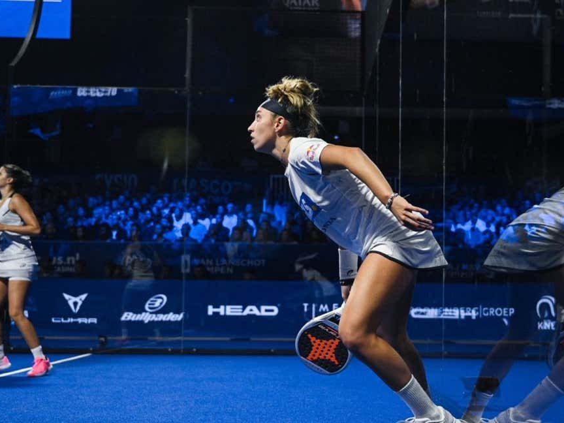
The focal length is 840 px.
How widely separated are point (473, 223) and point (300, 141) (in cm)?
95

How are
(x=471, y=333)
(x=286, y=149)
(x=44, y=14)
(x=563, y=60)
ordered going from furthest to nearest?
1. (x=44, y=14)
2. (x=471, y=333)
3. (x=286, y=149)
4. (x=563, y=60)

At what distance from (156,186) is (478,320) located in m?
4.90

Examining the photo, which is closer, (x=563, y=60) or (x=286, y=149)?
(x=563, y=60)

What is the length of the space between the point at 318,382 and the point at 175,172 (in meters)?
3.07

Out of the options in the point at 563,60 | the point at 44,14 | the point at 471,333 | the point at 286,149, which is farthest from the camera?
the point at 44,14

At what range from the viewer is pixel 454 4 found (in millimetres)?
3267

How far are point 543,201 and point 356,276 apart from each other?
1.02 metres

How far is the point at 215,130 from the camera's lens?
7724mm

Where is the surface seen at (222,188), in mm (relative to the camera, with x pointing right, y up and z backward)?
(-558, 211, -7872)

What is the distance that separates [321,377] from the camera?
18.7ft

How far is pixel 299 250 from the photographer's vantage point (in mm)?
7687

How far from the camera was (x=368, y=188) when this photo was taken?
282cm

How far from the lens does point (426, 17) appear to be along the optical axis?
3.85 meters

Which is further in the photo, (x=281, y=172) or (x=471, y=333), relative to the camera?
(x=281, y=172)

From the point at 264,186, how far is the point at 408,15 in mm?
3639

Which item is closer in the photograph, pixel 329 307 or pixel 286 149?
pixel 286 149

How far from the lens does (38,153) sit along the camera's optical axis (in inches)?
299

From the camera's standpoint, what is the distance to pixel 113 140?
812 centimetres

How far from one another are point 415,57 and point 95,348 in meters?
4.64

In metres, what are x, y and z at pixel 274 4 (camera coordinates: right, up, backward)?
(-0.07, 1.88, -7.65)

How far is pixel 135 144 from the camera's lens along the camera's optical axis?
318 inches

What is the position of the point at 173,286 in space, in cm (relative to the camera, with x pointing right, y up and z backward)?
(-99, -68, -764)
